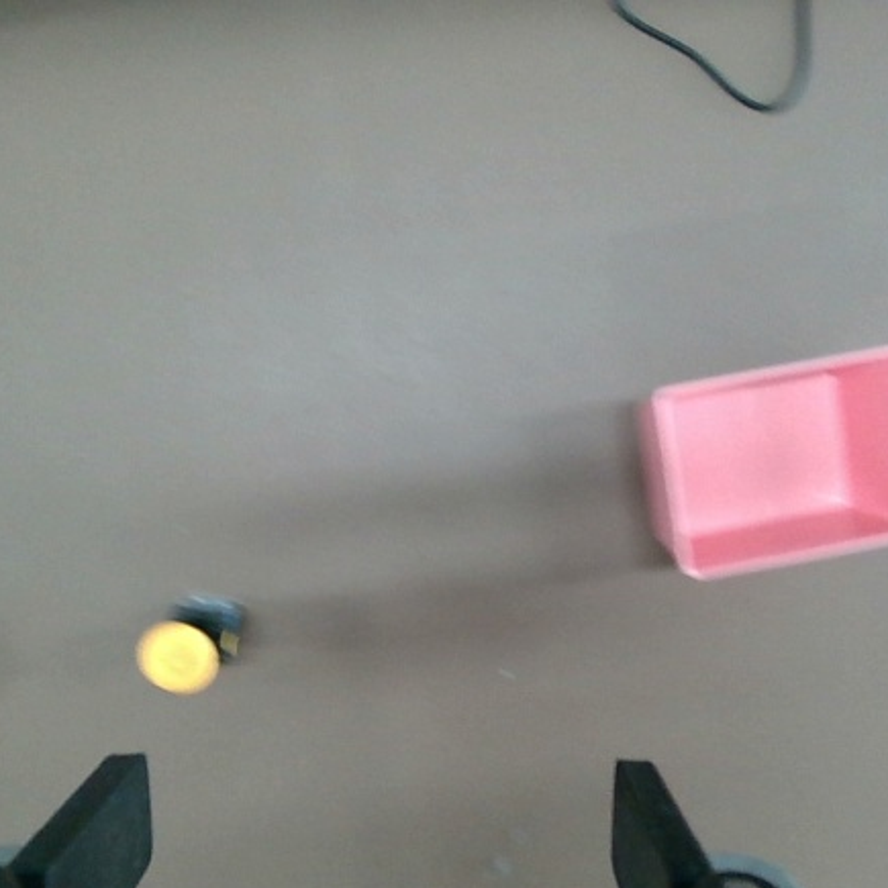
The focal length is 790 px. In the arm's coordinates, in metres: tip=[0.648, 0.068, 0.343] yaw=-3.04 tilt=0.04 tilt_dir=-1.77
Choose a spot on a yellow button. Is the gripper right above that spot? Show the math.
Yellow button: pixel (176, 654)
Where the gripper would land: (413, 545)
Gap right in the picture ≈ -0.132 m
Gap up in the picture ≈ -0.048 m
Picture right, in the arm's axes = (cos(yaw), sin(yaw)) = (cos(-3.04), sin(-3.04)) = (-0.995, -0.101)
Picture up, in the arm's axes = (-sin(yaw), cos(yaw)) = (0.101, -0.995)
Move = gap right × picture right + gap up × picture up = -0.132 × (-0.995, -0.101) + (-0.048) × (0.101, -0.995) = (0.126, 0.061) m
New position = tip + move = (0.648, 0.068) + (0.126, 0.061) = (0.774, 0.129) m
Length of the move = √(0.126² + 0.061²) = 0.140 m
Lined up (within 0.02 m)? 0.140 ≥ 0.02, so no
